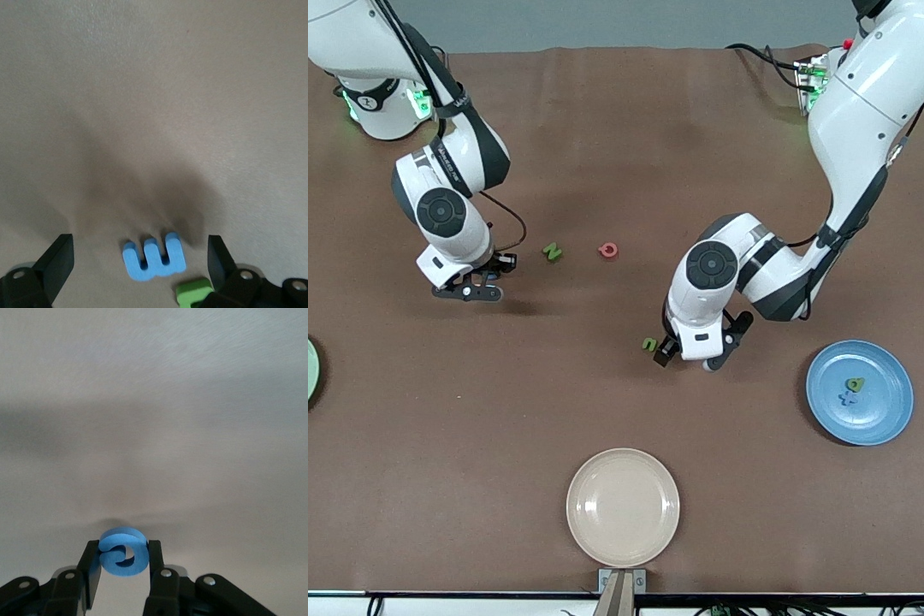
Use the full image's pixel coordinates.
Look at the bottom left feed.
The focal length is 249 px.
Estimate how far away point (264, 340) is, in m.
0.14
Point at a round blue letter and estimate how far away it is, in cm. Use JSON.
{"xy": [122, 552], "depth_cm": 14.8}
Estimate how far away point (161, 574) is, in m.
0.12
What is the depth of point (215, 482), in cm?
16.6
